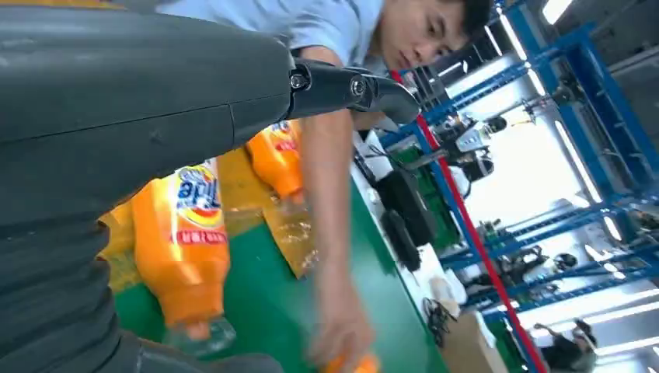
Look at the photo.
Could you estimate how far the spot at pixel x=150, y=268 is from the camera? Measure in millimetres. 295
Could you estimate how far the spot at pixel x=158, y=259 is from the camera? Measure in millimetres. 295
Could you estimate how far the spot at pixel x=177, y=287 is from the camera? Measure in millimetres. 296
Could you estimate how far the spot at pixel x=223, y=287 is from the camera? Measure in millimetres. 390
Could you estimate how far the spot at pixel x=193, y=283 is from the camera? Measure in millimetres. 301
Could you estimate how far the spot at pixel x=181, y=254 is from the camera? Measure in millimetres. 301
